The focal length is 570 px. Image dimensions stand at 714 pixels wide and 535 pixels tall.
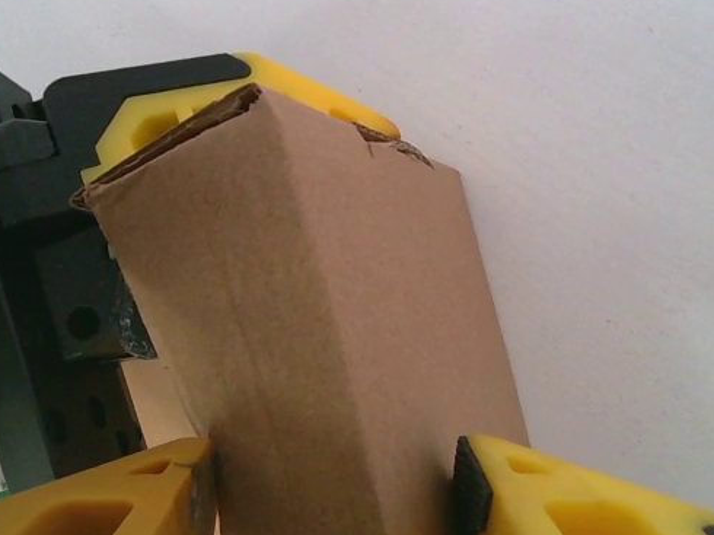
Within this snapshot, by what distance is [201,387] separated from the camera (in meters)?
0.086

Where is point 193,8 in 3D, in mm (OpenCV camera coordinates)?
(-62, -98, 210)

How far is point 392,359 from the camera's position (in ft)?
0.299

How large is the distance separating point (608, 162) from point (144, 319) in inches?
4.84

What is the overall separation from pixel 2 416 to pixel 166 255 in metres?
0.057

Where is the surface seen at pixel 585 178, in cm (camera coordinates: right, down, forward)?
(6.1, -2.4, 15.4)

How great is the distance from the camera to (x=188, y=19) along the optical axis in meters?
0.211

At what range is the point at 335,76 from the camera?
0.606ft

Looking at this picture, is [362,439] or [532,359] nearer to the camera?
[362,439]

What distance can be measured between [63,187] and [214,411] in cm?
5.6

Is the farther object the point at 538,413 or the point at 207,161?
the point at 538,413

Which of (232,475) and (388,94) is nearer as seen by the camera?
(232,475)

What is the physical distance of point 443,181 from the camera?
0.151 metres

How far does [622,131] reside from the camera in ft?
0.493

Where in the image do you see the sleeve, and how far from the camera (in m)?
(331, 344), 0.078 m

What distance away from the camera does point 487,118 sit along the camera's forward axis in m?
0.165

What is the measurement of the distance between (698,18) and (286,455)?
0.144 metres

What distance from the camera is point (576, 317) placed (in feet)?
0.510
